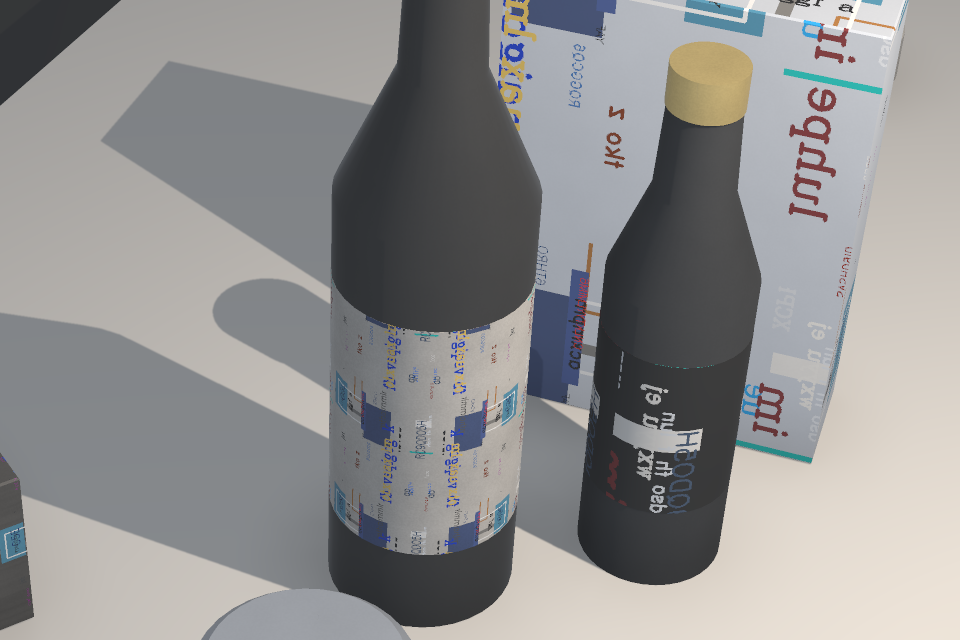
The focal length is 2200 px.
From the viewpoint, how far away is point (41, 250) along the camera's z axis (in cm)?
106.1

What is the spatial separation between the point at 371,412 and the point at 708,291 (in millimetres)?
133

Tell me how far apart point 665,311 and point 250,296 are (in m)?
0.29

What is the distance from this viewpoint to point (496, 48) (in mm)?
1232

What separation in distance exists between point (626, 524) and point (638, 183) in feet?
0.46

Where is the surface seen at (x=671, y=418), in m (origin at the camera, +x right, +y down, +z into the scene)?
(0.074, 0.038, 0.846)

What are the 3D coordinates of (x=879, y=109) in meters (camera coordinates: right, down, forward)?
(0.156, -0.082, 0.857)

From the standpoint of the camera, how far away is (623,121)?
0.89 m

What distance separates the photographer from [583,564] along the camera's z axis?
0.91m

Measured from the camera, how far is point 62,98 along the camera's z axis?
116.9 centimetres

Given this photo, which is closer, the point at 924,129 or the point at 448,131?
the point at 448,131

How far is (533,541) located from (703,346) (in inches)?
5.46

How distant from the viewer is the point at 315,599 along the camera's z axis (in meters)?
0.73

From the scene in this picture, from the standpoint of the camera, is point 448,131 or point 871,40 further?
point 871,40

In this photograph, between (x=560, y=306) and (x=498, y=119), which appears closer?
(x=498, y=119)

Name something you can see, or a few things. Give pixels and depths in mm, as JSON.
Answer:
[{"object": "bottle", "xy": [674, 338], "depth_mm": 822}]

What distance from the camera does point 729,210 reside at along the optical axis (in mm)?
809

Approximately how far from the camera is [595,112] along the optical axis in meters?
0.89
